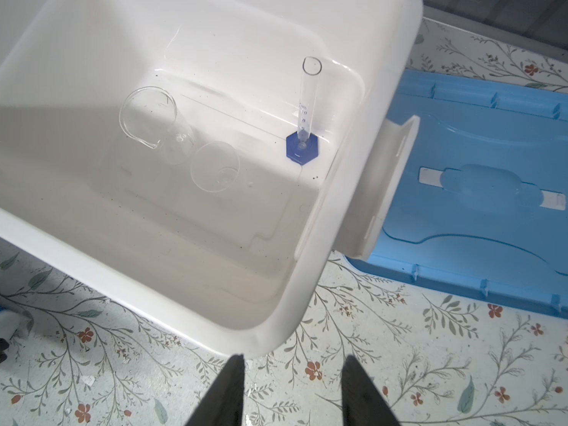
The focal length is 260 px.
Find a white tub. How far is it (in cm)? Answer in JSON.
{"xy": [37, 83], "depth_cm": 24.6}
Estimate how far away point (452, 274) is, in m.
0.285
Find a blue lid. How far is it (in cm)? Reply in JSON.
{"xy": [523, 221], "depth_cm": 29.2}
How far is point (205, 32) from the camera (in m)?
0.265
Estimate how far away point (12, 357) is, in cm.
28.8
